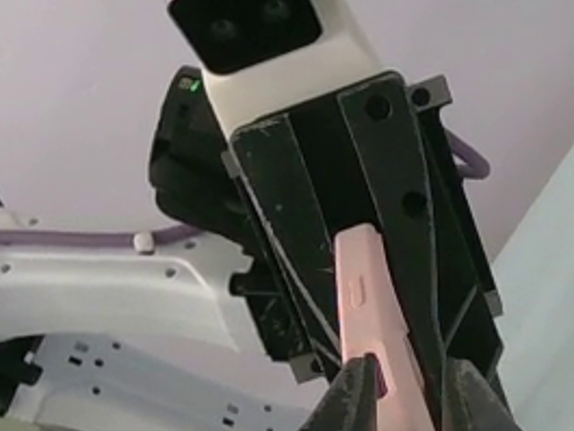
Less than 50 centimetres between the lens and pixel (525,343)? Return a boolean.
false

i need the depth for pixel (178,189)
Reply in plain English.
Estimated at 37.2 centimetres.

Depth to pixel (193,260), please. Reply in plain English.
Estimated at 43.0 centimetres.

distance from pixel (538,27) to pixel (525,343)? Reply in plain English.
~29.9 centimetres

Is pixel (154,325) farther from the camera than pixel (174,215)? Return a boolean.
true

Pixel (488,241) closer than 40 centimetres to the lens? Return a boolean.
false

